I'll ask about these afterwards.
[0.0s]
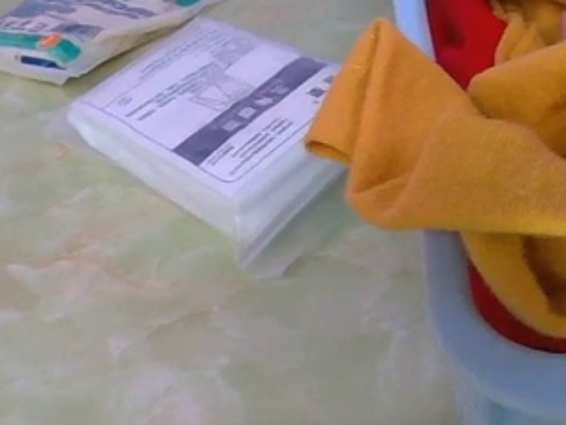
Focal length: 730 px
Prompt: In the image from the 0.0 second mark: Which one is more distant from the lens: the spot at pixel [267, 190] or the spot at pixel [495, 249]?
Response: the spot at pixel [267, 190]

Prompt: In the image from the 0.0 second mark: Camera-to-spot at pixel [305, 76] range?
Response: 24.6 cm

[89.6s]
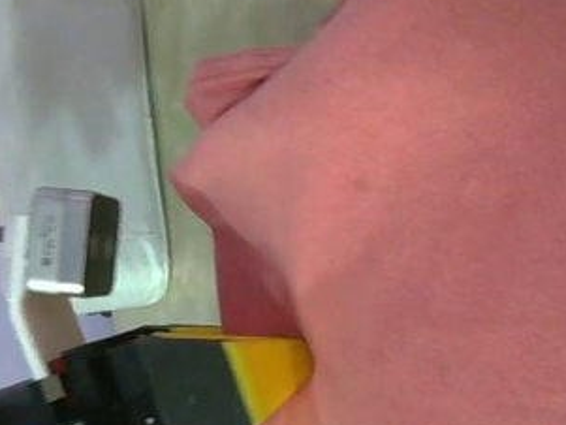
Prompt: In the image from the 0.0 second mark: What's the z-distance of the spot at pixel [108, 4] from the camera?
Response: 34.3 cm

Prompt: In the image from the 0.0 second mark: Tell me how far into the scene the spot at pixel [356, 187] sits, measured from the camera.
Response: 10.1 cm

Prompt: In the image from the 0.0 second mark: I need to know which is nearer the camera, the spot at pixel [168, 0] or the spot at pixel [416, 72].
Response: the spot at pixel [416, 72]

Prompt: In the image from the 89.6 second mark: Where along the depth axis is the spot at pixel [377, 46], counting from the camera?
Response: 19.9 cm

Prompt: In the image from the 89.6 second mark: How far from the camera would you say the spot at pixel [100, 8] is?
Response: 50.3 cm

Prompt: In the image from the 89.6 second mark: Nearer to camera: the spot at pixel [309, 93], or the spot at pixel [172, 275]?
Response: the spot at pixel [309, 93]

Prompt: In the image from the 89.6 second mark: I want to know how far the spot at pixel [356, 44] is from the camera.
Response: 20.6 cm

